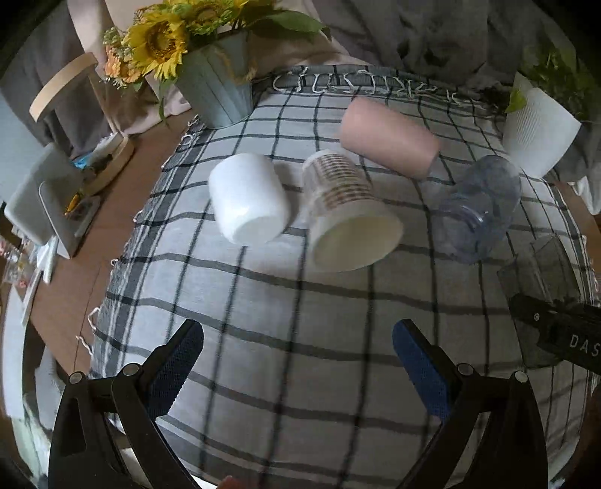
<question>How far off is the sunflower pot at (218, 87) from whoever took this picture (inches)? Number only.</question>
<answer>10.6</answer>
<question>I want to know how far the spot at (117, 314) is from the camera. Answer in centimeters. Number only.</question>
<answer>20.7</answer>
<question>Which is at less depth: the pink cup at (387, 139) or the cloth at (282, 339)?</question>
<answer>cloth</answer>
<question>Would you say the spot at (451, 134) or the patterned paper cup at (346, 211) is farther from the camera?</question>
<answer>spot at (451, 134)</answer>
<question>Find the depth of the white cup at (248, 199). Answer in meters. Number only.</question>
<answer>0.176</answer>
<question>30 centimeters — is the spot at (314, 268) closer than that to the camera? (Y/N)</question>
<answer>Y</answer>
